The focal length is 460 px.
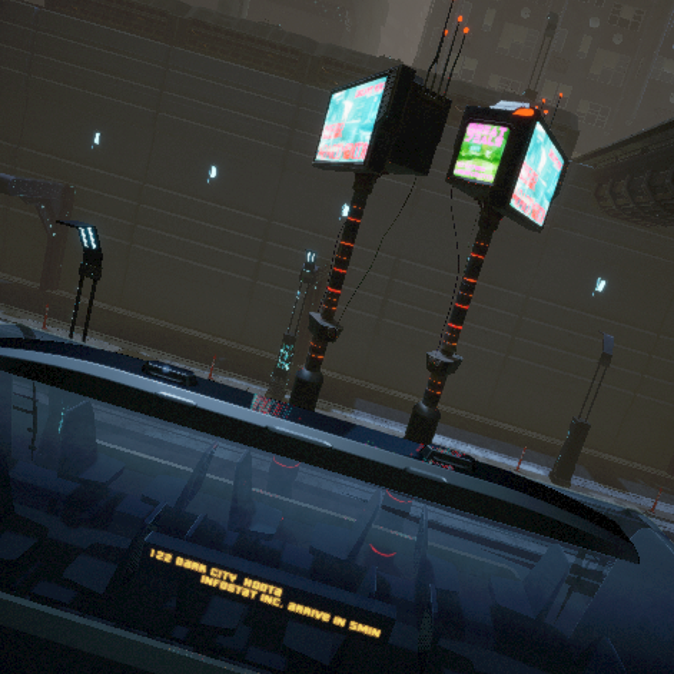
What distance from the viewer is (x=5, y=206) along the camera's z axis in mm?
21925

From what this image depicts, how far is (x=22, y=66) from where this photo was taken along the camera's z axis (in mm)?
20250

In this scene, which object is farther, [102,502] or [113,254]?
[113,254]

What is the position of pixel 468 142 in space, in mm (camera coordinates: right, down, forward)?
(2111, -3126, 6941)

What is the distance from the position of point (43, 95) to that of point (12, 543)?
22.8 m

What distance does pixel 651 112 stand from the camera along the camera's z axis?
83.7 feet

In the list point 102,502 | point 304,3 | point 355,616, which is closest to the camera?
point 355,616

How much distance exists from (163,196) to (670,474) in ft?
85.6

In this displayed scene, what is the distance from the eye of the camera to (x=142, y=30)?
774 inches

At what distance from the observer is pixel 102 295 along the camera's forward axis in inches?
885

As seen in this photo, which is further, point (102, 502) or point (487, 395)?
point (487, 395)

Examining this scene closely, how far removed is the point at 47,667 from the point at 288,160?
1805 cm

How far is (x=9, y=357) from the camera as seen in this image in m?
4.43

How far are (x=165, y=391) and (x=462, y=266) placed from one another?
17.5 meters

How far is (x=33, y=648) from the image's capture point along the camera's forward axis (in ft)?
19.2

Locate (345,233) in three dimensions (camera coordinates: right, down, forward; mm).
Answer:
(176, -1944, 8385)

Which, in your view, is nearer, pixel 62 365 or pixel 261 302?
pixel 62 365

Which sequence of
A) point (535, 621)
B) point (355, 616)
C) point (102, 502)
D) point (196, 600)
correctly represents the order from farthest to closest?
point (102, 502) > point (535, 621) > point (196, 600) > point (355, 616)

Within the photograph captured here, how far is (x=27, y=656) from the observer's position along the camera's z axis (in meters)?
5.78

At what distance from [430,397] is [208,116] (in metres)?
17.0

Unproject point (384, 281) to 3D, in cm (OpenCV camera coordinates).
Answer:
(216, -257, 2029)

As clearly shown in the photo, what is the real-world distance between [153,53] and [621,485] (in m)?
26.4

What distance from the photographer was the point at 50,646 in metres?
5.93
